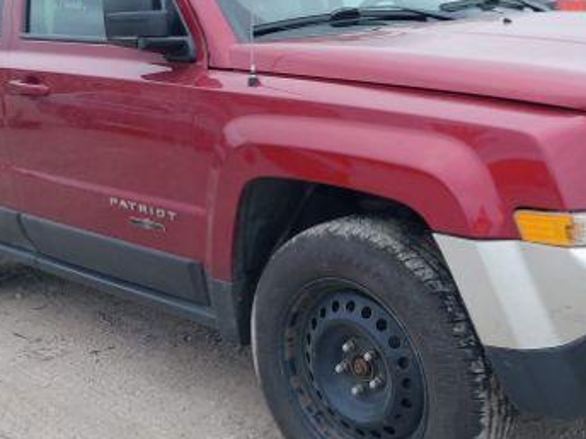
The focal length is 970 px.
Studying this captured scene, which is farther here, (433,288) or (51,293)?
(51,293)

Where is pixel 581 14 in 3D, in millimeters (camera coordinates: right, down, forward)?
(1165, -829, 3846)

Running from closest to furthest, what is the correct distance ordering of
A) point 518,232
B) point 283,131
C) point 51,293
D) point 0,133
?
point 518,232
point 283,131
point 0,133
point 51,293

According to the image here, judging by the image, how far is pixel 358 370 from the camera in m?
2.96

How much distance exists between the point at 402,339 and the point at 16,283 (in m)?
3.21

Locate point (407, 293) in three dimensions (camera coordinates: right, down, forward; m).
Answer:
(0.31, 0.20, 2.62)

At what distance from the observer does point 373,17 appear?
3378 millimetres

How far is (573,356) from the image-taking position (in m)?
2.39

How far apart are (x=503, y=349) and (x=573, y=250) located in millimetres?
332

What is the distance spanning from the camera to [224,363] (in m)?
4.13

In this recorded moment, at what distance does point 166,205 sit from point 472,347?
1280mm

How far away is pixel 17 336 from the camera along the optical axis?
4.60 metres

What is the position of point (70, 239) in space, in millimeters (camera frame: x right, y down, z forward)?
(-877, 77, 3917)

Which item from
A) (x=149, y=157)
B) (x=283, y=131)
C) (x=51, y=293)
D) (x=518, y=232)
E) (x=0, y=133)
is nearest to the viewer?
(x=518, y=232)

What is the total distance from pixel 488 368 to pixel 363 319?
0.42 m

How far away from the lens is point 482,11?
3732 millimetres

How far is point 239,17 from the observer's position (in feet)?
10.6

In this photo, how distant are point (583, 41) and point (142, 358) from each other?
92.1 inches

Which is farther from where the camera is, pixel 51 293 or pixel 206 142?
pixel 51 293

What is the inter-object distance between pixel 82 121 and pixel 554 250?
6.56 feet

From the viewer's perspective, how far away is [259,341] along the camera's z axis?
312 cm

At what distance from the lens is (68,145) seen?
377 cm

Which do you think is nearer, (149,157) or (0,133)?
(149,157)
